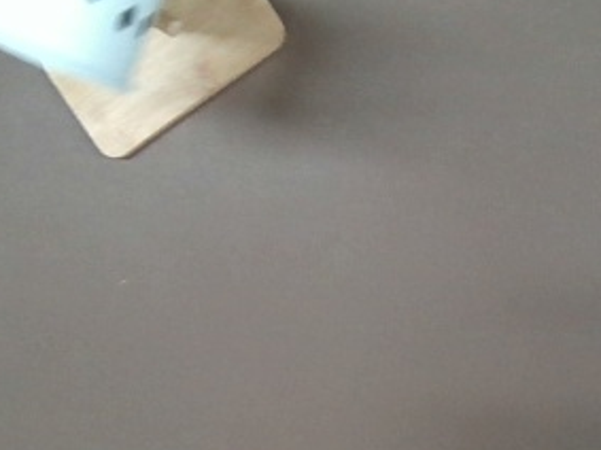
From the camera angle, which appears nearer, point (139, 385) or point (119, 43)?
point (119, 43)

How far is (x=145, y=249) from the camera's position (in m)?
0.632

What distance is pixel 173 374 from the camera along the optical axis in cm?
63.2

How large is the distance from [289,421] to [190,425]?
78 millimetres

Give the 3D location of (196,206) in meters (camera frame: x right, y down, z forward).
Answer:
(-0.076, -0.011, 0.626)

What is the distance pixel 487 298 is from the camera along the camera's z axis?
597 mm

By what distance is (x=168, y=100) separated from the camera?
0.616 meters

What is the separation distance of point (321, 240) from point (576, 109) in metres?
0.205

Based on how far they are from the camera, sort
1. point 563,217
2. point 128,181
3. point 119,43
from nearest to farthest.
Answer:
point 119,43 → point 563,217 → point 128,181

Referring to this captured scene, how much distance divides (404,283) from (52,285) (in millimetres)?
268

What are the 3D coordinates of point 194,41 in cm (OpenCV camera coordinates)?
(-7.3, -12.7, 61.2)

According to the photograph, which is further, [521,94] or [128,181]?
[128,181]

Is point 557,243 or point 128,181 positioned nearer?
point 557,243

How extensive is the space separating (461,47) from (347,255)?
16.8 centimetres

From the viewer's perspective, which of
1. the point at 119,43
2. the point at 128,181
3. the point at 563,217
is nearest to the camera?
the point at 119,43

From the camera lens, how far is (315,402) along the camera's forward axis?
2.025 feet

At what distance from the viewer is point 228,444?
0.628 meters

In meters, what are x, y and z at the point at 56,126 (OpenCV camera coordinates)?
(-0.178, -0.070, 0.638)

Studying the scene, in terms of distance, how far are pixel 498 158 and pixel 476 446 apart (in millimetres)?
215

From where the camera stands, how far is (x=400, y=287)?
606 millimetres

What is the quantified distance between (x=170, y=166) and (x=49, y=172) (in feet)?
0.303

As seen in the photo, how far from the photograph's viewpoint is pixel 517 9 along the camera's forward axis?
0.589 metres

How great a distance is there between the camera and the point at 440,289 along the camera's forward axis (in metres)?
0.602
